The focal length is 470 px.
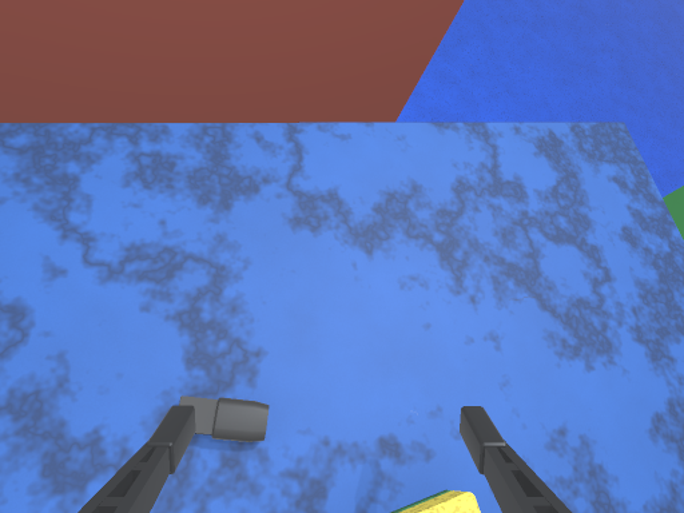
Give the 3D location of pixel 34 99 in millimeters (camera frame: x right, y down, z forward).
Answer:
(-369, -188, 568)

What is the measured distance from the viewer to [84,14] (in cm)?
48.0

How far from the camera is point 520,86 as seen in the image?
1.375 m

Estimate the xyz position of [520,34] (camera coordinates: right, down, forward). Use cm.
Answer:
(55.5, -69.2, 147.3)

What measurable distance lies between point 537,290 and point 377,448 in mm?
136

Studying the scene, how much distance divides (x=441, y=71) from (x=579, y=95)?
0.457 meters

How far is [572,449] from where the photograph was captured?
0.248 meters

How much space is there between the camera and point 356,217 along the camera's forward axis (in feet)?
0.884

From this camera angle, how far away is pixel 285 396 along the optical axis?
0.221 metres

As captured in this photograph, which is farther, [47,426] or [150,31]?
[150,31]

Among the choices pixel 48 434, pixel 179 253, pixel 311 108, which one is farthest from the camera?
pixel 311 108

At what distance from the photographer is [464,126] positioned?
1.053ft

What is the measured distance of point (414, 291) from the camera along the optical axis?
0.855ft

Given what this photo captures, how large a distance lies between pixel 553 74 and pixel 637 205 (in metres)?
1.293

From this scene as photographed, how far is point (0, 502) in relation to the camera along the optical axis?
0.178 metres

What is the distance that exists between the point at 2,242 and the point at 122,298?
2.31 inches

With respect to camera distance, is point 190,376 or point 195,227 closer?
point 190,376
